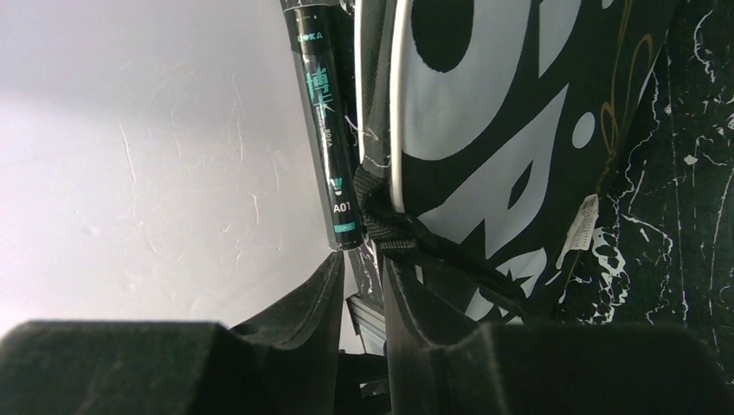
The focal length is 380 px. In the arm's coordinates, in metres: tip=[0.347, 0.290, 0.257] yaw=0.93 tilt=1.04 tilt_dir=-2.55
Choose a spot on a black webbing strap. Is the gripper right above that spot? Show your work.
Black webbing strap: pixel (414, 246)
Spot straight below the gripper: (507, 203)
Offset right in the image ≈ 0.012 m (as if seen from straight overhead; perspective puts the point's pixel left of the landing spot)
Offset up in the image ≈ 0.009 m (as if seen from straight overhead; perspective puts the point's pixel below the landing spot)
Image right, in the arm's axes = (cos(yaw), sin(yaw)) = (cos(0.93), sin(0.93)) = (0.598, 0.802)
Image up, in the arm's axes = (-sin(yaw), cos(yaw)) = (-0.802, 0.598)
Move = offset right × image right + offset up × image up = 0.012 × (0.598, 0.802) + 0.009 × (-0.802, 0.598) = (0.000, 0.015) m
Target = tip + move = (0.347, 0.290) + (0.000, 0.015) = (0.347, 0.305) m
Distance to move = √(0.000² + 0.015²) = 0.015 m
Lined up (within 0.02 m)? 0.015 < 0.02, so yes
